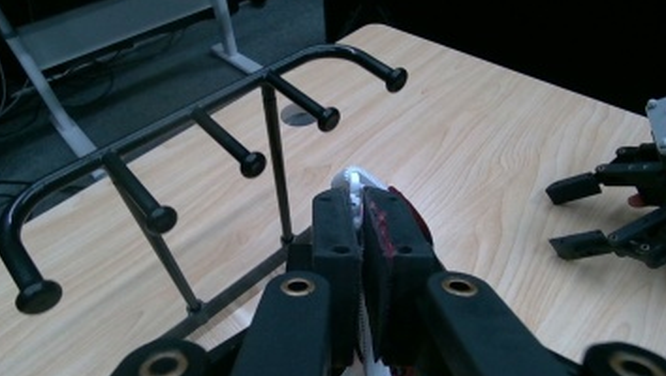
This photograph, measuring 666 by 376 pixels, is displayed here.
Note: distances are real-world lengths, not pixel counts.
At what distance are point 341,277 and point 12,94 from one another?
6.725 feet

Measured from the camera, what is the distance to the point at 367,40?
620 mm

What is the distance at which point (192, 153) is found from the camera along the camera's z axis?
18.01 inches

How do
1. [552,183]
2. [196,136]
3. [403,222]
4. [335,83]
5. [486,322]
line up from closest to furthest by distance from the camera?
[486,322] < [403,222] < [552,183] < [196,136] < [335,83]

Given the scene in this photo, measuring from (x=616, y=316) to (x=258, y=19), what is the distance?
7.010 feet

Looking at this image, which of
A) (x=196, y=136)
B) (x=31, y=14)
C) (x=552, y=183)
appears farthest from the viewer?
(x=31, y=14)

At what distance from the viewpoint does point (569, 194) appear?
38.0 cm

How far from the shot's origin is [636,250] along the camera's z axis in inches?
11.81

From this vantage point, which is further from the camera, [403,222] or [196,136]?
[196,136]

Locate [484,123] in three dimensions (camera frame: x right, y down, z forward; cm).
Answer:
(17.4, -7.4, 48.0)

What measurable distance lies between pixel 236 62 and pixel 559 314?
169.2 cm

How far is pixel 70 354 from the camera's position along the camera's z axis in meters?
0.302

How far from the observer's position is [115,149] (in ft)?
0.577

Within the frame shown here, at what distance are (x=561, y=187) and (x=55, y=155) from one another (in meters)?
1.610

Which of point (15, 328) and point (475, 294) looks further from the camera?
point (15, 328)

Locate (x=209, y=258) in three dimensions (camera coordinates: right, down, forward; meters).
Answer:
(-0.111, 0.063, 0.360)

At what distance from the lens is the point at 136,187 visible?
0.527 ft

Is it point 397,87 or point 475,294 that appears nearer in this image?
point 475,294

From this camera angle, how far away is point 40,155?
1.431 m

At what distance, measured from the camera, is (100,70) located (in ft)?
5.977

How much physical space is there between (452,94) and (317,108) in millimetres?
370

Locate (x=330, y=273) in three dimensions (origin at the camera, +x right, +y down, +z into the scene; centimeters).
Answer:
(-0.1, 1.7, 7.9)

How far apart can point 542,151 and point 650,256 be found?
0.178 m
